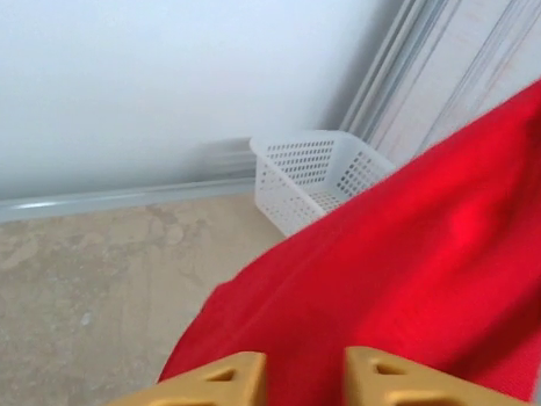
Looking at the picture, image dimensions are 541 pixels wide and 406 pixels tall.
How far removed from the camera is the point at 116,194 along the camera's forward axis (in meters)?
0.631

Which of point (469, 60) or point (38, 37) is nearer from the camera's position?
point (38, 37)

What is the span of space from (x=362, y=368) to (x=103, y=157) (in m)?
0.641

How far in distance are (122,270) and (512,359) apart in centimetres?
47.4

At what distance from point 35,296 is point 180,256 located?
0.169 metres

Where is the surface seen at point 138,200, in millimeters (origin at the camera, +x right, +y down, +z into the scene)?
(-181, -4, 635)

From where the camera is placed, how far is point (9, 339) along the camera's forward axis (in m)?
0.416

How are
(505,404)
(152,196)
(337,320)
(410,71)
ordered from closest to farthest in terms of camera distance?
(505,404) → (337,320) → (152,196) → (410,71)

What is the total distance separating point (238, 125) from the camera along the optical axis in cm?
77.6

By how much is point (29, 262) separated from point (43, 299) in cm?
5.2

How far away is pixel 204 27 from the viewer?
2.017 feet

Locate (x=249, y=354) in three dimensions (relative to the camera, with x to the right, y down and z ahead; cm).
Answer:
(-0.4, 2.9, 8.8)

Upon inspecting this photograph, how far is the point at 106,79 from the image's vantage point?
58.6 cm

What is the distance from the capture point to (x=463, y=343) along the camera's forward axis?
112 millimetres

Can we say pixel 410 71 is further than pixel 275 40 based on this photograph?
Yes

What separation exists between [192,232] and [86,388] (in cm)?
25.3

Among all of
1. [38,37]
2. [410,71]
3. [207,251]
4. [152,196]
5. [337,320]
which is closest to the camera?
[337,320]

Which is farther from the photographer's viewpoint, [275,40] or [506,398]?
[275,40]

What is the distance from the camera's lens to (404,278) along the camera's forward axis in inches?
4.46

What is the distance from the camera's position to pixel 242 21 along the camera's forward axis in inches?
25.30

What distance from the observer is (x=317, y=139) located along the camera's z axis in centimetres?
77.4

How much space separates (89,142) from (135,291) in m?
0.240

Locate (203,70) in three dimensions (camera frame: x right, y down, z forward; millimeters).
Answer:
(-96, -192, 661)
